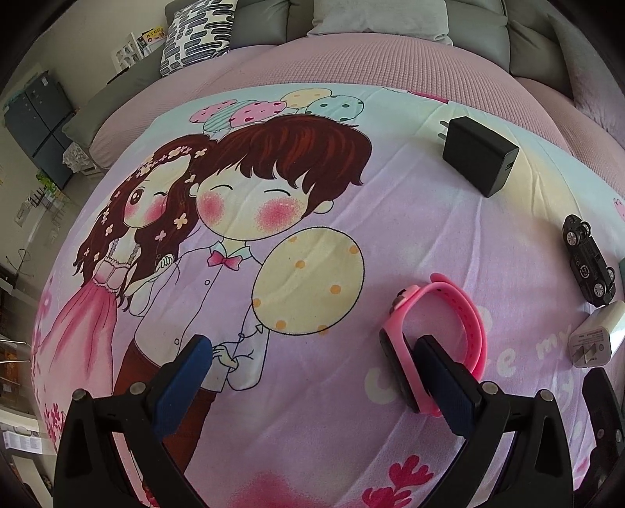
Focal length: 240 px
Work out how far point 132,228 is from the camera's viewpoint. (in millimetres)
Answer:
178 mm.
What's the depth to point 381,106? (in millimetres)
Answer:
194 mm.
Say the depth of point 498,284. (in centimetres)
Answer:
11.0 cm.
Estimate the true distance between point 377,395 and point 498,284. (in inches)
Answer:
3.7 in.
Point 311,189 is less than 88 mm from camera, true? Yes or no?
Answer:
No.
